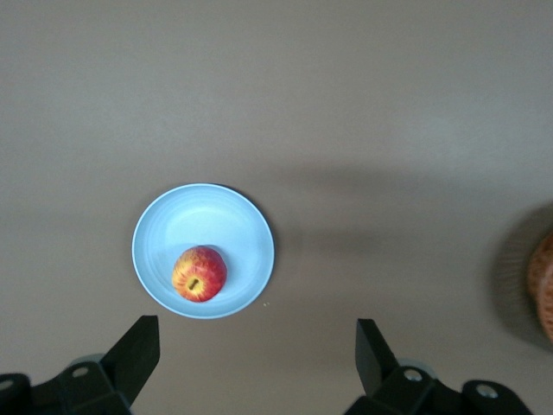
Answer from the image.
Of the apple seen at <199, 278> and the blue plate seen at <200, 213>, the more compact one in real life is the apple.
The answer for where the apple seen at <199, 278> is vertically in the image relative to the blue plate seen at <200, 213> is down.
